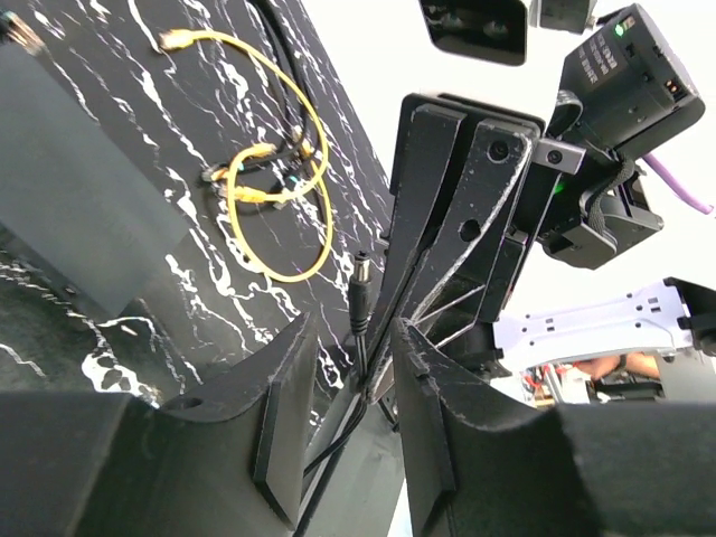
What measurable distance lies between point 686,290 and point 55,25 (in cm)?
61.0

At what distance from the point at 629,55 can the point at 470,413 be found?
21.4 cm

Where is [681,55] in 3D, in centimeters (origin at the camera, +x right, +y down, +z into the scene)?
(44.1, -29.7, 59.1)

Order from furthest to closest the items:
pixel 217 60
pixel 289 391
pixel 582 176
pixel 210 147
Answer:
pixel 217 60
pixel 210 147
pixel 582 176
pixel 289 391

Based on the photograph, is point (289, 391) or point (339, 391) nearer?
point (289, 391)

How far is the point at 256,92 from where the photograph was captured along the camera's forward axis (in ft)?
1.68

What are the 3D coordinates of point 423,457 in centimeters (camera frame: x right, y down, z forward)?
(1.4, 4.0, 9.4)

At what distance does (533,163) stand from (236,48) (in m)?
0.43

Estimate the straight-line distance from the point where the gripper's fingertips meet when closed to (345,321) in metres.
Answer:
0.39

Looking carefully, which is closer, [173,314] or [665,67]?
[665,67]

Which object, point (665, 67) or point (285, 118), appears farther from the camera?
point (285, 118)

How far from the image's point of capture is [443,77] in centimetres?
19.1

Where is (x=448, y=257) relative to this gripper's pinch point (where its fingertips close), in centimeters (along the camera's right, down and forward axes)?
(3.8, -2.5, 3.1)

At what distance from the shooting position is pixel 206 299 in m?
0.38

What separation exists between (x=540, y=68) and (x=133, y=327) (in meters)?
0.30

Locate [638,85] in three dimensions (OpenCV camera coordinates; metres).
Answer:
(0.134, -0.090, 0.207)

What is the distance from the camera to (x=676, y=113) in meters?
0.22

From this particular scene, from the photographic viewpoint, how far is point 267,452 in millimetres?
80

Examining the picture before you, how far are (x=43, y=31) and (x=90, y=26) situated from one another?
4.2 centimetres

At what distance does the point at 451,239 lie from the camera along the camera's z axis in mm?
181

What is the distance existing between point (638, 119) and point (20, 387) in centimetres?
36.8

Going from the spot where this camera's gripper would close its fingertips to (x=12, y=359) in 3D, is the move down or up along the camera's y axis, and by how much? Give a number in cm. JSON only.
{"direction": "down", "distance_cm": 3.1}

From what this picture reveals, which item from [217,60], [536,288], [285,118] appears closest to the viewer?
[217,60]

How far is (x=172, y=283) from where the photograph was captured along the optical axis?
35.1 cm

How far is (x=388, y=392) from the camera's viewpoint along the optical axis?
56.6cm

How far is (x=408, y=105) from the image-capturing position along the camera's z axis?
19.1cm

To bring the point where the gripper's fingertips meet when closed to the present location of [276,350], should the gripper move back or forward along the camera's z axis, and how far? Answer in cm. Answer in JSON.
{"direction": "back", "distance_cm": 4.0}
